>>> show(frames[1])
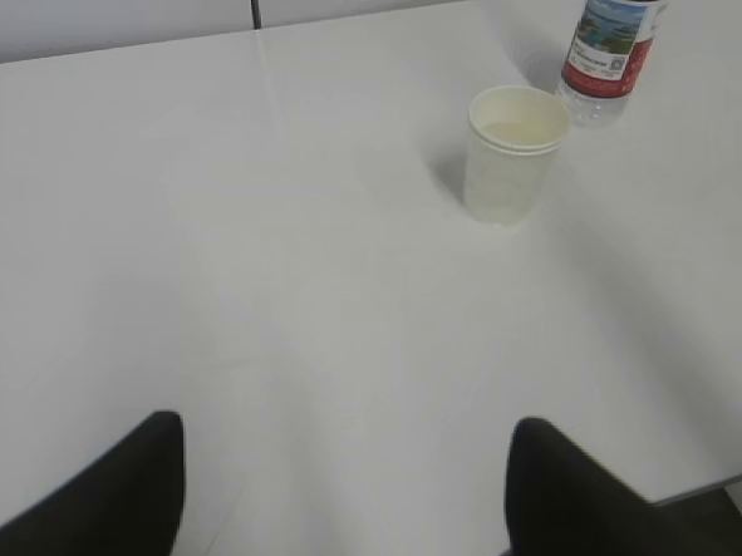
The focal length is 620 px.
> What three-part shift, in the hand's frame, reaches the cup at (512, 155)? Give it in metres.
Right: 0.114 meters / up: 0.001 meters / forward: 0.326 meters
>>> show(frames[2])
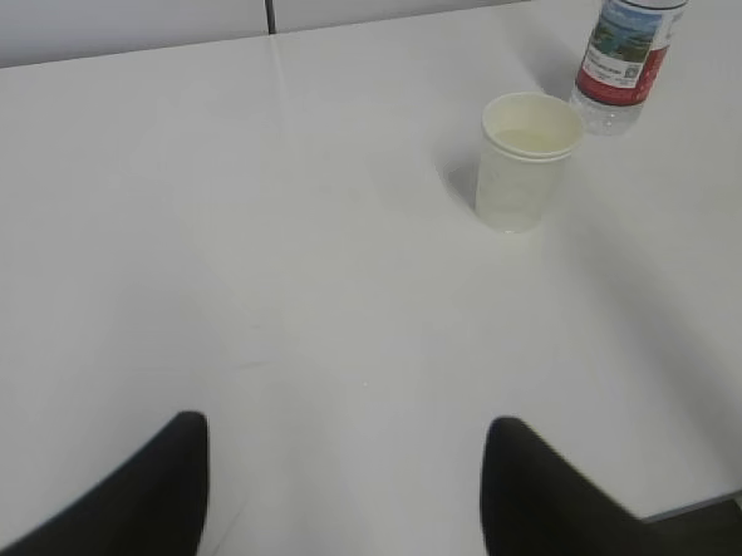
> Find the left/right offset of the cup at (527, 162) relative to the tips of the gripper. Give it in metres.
Right: 0.124 meters
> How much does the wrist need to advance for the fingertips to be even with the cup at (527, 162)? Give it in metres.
Approximately 0.323 meters
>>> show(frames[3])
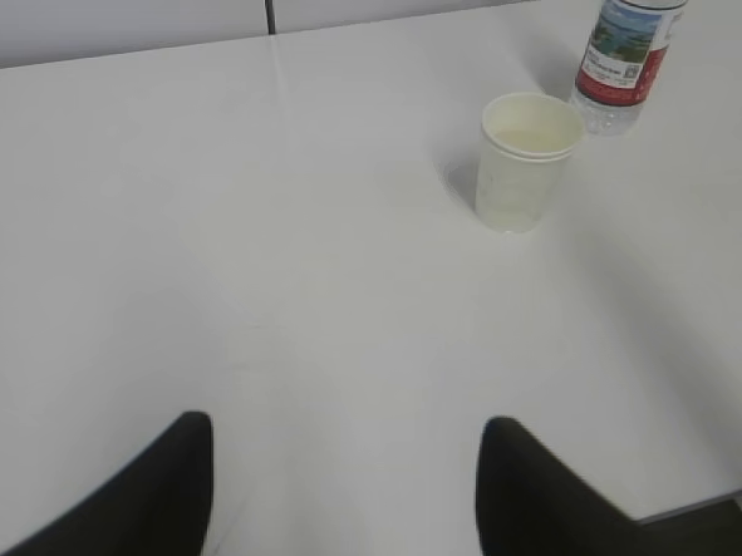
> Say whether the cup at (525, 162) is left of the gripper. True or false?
False
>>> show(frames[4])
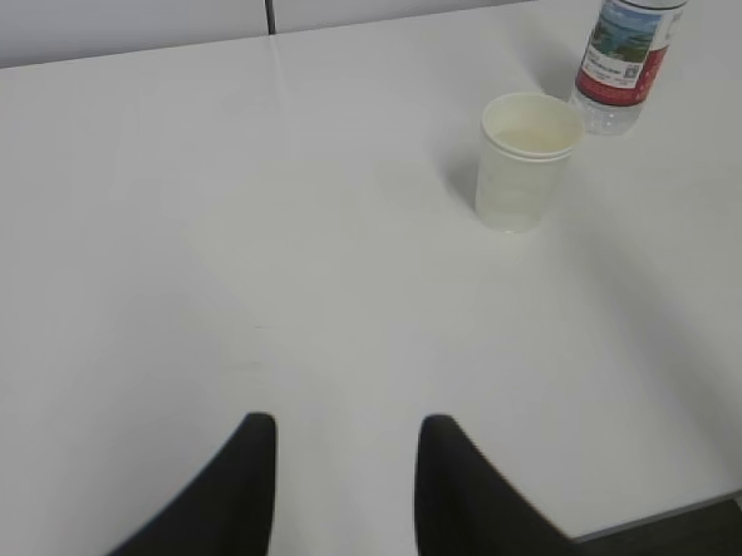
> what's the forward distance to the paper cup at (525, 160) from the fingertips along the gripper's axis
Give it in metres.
Approximately 0.323 meters
